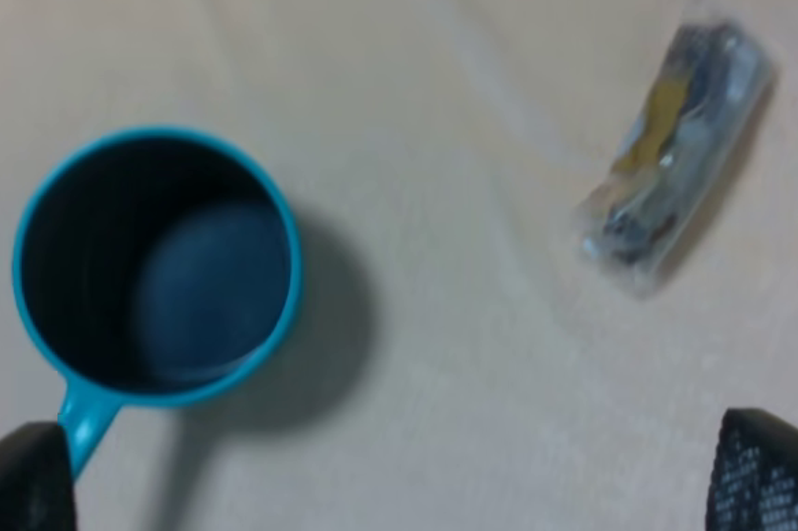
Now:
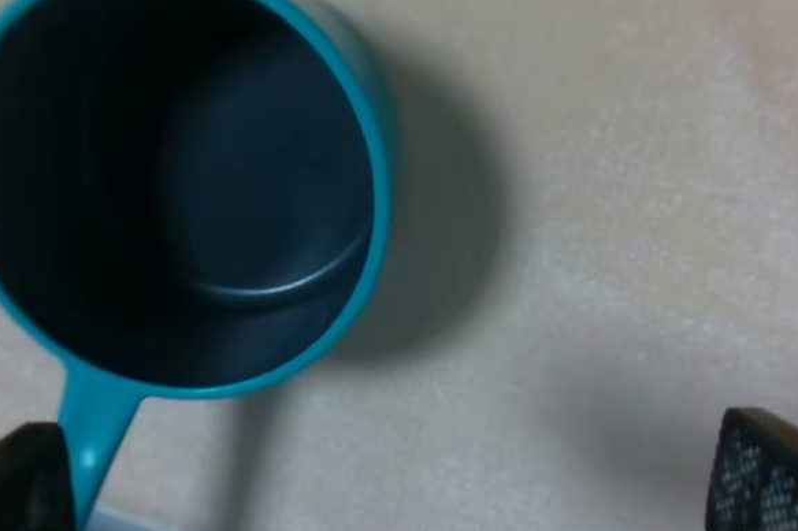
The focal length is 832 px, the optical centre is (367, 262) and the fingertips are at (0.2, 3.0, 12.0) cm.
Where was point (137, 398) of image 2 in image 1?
[117, 405]
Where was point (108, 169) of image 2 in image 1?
[102, 278]
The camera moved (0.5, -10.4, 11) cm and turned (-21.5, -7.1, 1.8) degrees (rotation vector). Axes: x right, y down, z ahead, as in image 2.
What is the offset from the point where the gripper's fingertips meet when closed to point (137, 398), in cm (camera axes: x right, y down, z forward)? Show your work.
Same point in image 1: (117, 405)
Lens distortion: small
Without the rotation = (117, 405) rotated by (21.5, 7.1, -1.8) degrees = (226, 95)
Shift in y = 95 - 398 = -303 px
Pixels from centre = 95 - 262 = -167 px
Depth = (focal length * move down - pixels from centre * move ahead) / shift = (832 * (-10.4) - (-167) * 11) / (-303) = (-8652.8 - (-1837)) / (-303) = -6815.8 / (-303) = 22.5 cm
Right of the camera = (x - centre x) * depth / focal length = (137 - 367) * 22.5 / 832 = -6.2 cm
Down from the camera = (y - centre y) * depth / focal length = (398 - 262) * 22.5 / 832 = 3.7 cm
From the fingertips = (right, down, depth) - fingertips = (-6.2, 3.7, 22.5) - (0.2, 3.0, 12.0) = (-6.4, 0.7, 10.5) cm
If I closed now, would that point be between the fingertips? no
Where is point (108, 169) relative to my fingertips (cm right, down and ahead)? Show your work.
Same point in image 1: (102, 278)
Lens distortion: small
Without the rotation = (102, 278) rotated by (21.5, 7.1, -1.8) degrees = (195, -36)
Shift in y = -36 - 169 = -205 px
Pixels from centre = -36 - 262 = -298 px
Depth = (focal length * move down - pixels from centre * move ahead) / shift = (832 * (-10.4) - (-298) * 11) / (-205) = (-8652.8 - (-3278)) / (-205) = -5374.8 / (-205) = 26.2 cm
Right of the camera = (x - centre x) * depth / focal length = (108 - 367) * 26.2 / 832 = -8.2 cm
Down from the camera = (y - centre y) * depth / focal length = (169 - 262) * 26.2 / 832 = -2.9 cm
From the fingertips = (right, down, depth) - fingertips = (-8.2, -2.9, 26.2) - (0.2, 3.0, 12.0) = (-8.4, -5.9, 14.2) cm
If I closed now, would that point be between the fingertips? no
